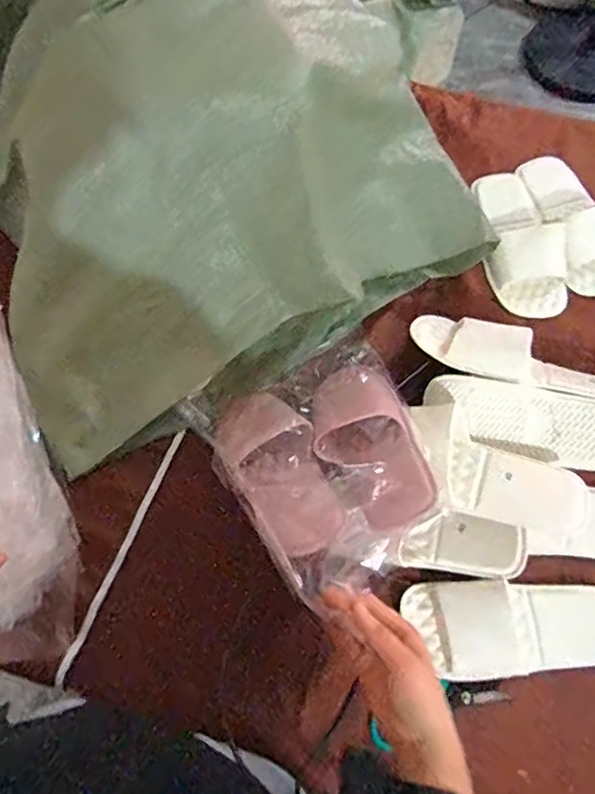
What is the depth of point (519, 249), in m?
0.733
